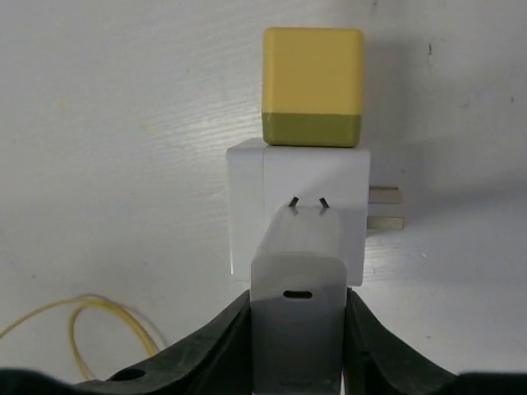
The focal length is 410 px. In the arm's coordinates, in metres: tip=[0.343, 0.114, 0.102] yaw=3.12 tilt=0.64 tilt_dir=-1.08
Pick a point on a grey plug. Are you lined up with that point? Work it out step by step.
Grey plug: at (298, 349)
Where the gripper would land if lowered vertically: (299, 299)
Offset right in the picture ≈ 0.010 m
Offset up in the picture ≈ -0.005 m
Picture right, in the arm's axes = (cos(yaw), sin(yaw)) = (cos(3.12), sin(3.12)) = (-1.000, 0.022)
Picture up, in the arm's axes = (-sin(yaw), cos(yaw)) = (-0.022, -1.000)
Move = offset right × picture right + offset up × picture up = 0.010 × (-1.000, 0.022) + (-0.005) × (-0.022, -1.000) = (-0.010, 0.005) m
Target = tip + move = (0.343, 0.114) + (-0.010, 0.005) = (0.333, 0.119) m
Distance to move = √((-0.010)² + 0.005²) = 0.011 m
Lined up (within 0.02 m)? 0.011 < 0.02, so yes
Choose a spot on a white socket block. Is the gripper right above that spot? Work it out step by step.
White socket block: at (252, 223)
Where the gripper would land if lowered vertically: (299, 299)
Offset right in the picture ≈ -0.029 m
Offset up in the picture ≈ 0.020 m
Picture right, in the arm's axes = (cos(yaw), sin(yaw)) = (cos(3.12), sin(3.12)) = (-1.000, 0.022)
Picture up, in the arm's axes = (-sin(yaw), cos(yaw)) = (-0.022, -1.000)
Move = offset right × picture right + offset up × picture up = -0.029 × (-1.000, 0.022) + 0.020 × (-0.022, -1.000) = (0.029, -0.021) m
Target = tip + move = (0.343, 0.114) + (0.029, -0.021) = (0.372, 0.093) m
Distance to move = √(0.029² + (-0.021)²) = 0.036 m
Lined up (within 0.02 m)? 0.036 ≥ 0.02, so no
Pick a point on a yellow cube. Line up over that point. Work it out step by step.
Yellow cube: at (314, 85)
Where the gripper would land if lowered vertically: (299, 299)
Offset right in the picture ≈ -0.007 m (as if seen from straight overhead; perspective puts the point's pixel right of the landing spot)
Offset up in the picture ≈ 0.074 m
Picture right, in the arm's axes = (cos(yaw), sin(yaw)) = (cos(3.12), sin(3.12)) = (-1.000, 0.022)
Picture up, in the arm's axes = (-sin(yaw), cos(yaw)) = (-0.022, -1.000)
Move = offset right × picture right + offset up × picture up = -0.007 × (-1.000, 0.022) + 0.074 × (-0.022, -1.000) = (0.005, -0.074) m
Target = tip + move = (0.343, 0.114) + (0.005, -0.074) = (0.348, 0.040) m
Distance to move = √(0.005² + (-0.074)²) = 0.074 m
Lined up to begin with (within 0.02 m)? 0.074 ≥ 0.02, so no
